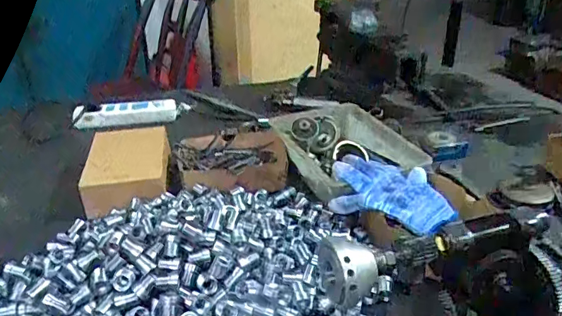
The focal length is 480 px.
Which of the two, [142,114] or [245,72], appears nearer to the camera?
[142,114]

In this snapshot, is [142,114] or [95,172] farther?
[142,114]

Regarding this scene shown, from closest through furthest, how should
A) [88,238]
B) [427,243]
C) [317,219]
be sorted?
1. [427,243]
2. [88,238]
3. [317,219]

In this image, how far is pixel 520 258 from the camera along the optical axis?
0.393 meters

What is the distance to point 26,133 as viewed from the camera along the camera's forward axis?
0.922 metres

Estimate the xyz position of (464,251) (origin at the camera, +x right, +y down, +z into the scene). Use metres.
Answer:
(0.147, 0.075, 0.383)

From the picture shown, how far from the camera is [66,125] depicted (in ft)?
3.143

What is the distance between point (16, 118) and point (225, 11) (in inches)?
54.18

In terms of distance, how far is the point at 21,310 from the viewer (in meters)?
0.499

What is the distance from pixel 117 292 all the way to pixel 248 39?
1.776 meters

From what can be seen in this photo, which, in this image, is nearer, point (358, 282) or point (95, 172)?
point (358, 282)

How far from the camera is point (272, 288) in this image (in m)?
0.505

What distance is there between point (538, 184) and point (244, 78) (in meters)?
1.692

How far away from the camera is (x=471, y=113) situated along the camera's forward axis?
104.7cm

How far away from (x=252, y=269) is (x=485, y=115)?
0.773 metres

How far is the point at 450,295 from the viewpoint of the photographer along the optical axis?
16.02 inches

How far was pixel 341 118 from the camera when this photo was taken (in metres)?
0.906

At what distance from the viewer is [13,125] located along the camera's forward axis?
0.914 m

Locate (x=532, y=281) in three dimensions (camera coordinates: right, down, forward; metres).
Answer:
(0.209, 0.103, 0.398)

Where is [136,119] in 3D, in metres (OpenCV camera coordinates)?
(-0.307, -0.081, 1.015)

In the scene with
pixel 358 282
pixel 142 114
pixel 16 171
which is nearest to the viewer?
pixel 358 282

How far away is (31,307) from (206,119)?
0.599 m

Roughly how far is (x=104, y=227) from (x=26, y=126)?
46.0 cm
